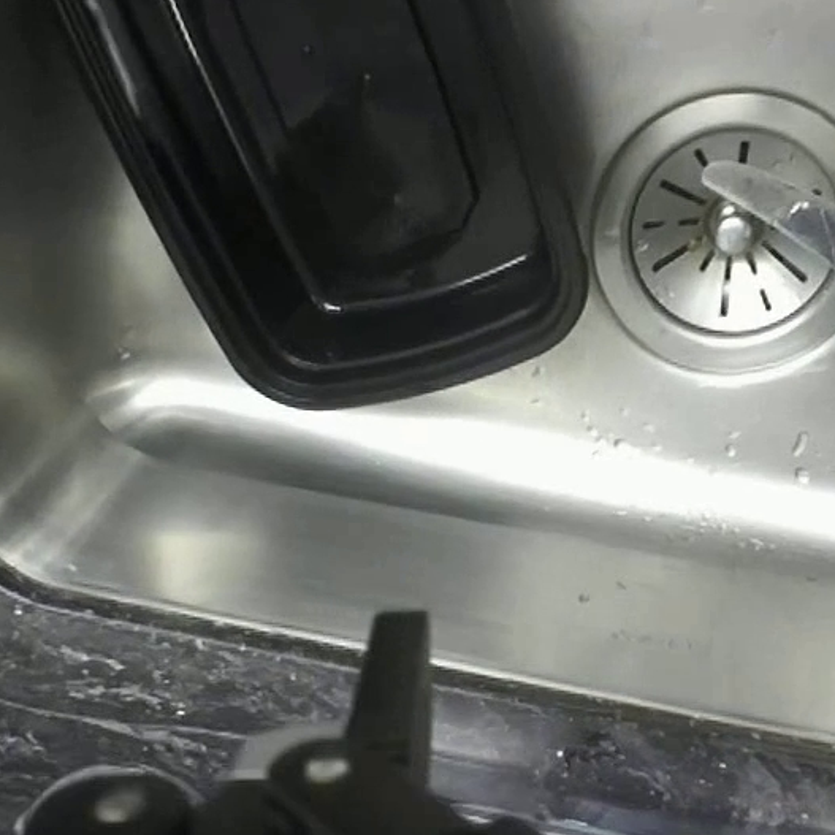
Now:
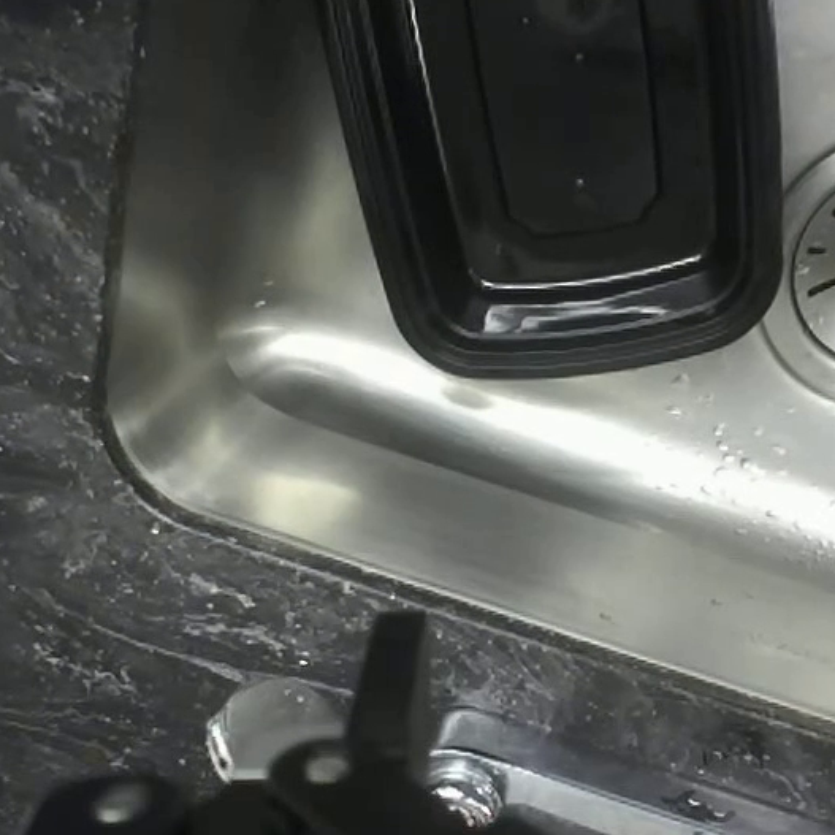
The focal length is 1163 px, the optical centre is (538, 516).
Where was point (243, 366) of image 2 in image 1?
[115, 420]
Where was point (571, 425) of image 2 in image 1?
[442, 431]
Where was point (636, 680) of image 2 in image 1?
[482, 699]
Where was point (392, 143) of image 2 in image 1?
[191, 199]
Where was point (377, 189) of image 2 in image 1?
[183, 248]
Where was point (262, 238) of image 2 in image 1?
[105, 300]
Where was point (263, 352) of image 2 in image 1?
[133, 404]
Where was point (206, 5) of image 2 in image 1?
out of view
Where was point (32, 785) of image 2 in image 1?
out of view
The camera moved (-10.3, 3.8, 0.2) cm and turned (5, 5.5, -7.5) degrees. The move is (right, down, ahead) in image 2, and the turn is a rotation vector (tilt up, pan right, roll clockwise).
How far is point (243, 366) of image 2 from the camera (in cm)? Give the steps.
Same point in image 1: (115, 420)
Lens distortion: small
Without the rotation = (115, 420) rotated by (-5, -5.5, 7.5) degrees = (-3, 456)
Parallax in x = -3 - 243 = -246 px
Pixels from centre = -3 - 538 = -541 px
Depth = (focal length * move right - pixels from centre * move ahead) / parallax = (1163 * (-10.3) - (-541) * 0.2) / (-246) = (-11978.9 - (-108.2)) / (-246) = -11870.7 / (-246) = 48.3 cm
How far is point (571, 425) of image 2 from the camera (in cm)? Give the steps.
Same point in image 1: (442, 431)
Lens distortion: small
Without the rotation = (442, 431) rotated by (-5, -5.5, 7.5) degrees = (335, 513)
Parallax in x = 335 - 571 = -236 px
Pixels from centre = 335 - 538 = -203 px
Depth = (focal length * move right - pixels from centre * move ahead) / parallax = (1163 * (-10.3) - (-203) * 0.2) / (-236) = (-11978.9 - (-40.6)) / (-236) = -11938.3 / (-236) = 50.6 cm
